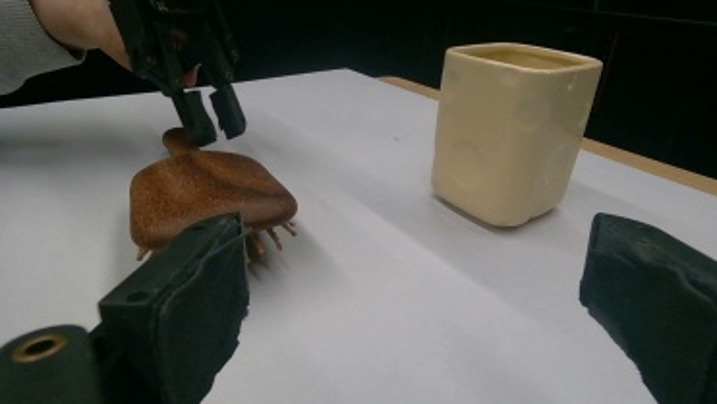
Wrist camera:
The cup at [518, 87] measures 9.6 cm across.
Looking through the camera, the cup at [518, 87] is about 23.9 cm away.
